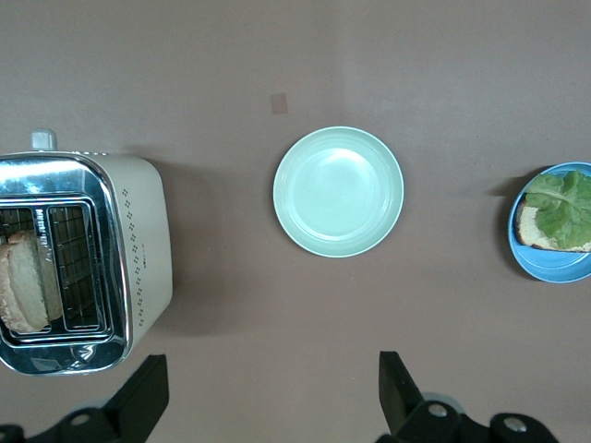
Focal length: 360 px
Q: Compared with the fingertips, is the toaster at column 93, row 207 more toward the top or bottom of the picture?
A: Top
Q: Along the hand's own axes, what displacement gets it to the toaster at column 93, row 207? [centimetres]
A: left 20.4 / up 6.3 / forward 21.3
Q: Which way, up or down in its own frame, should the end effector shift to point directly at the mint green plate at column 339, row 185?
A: up
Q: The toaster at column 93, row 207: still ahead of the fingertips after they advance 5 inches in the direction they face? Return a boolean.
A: True
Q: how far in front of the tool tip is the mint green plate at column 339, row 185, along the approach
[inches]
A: 15.9
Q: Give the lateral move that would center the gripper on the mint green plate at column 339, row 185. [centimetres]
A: right 7.3
